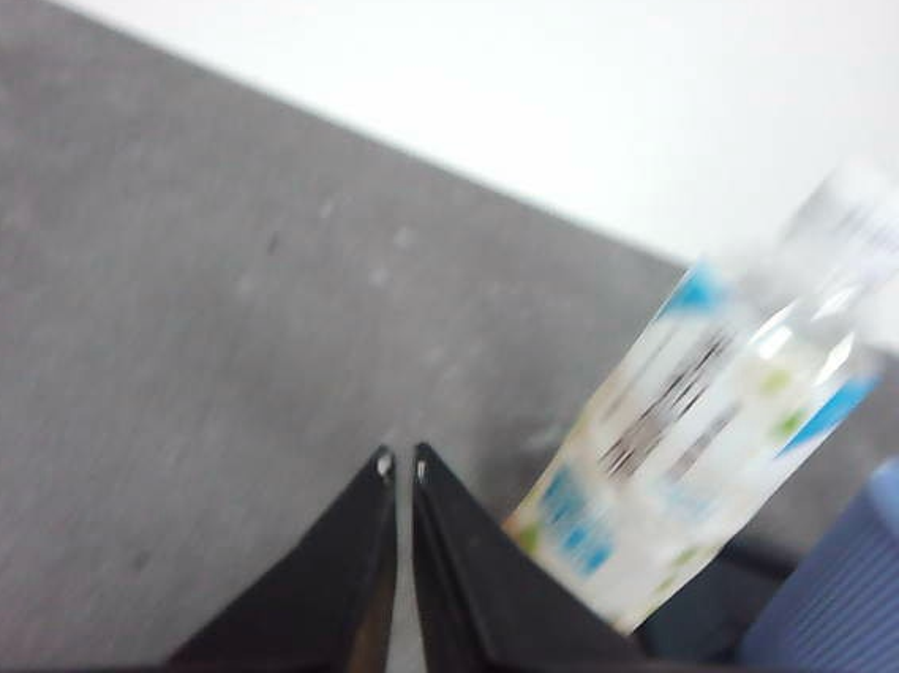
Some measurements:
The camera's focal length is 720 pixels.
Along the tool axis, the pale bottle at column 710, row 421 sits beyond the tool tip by 0.09 meters.
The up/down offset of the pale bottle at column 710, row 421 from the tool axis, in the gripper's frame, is 0.04 meters down.
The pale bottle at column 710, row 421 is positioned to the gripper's right.
